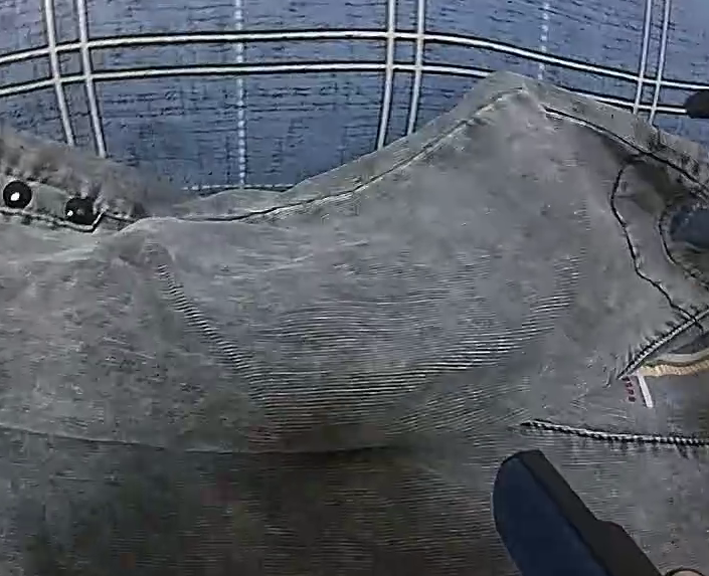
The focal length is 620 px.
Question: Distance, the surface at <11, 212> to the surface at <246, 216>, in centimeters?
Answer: Approx. 11.6 cm.

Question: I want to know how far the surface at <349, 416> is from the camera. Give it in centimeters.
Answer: Approx. 21.6 cm.

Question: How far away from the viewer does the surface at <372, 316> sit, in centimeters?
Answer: Approx. 23.1 cm.

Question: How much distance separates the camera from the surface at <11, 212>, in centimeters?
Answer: Approx. 25.6 cm.

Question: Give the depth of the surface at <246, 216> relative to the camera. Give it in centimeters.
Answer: Approx. 30.2 cm.

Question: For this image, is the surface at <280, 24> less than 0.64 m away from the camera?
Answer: Yes.

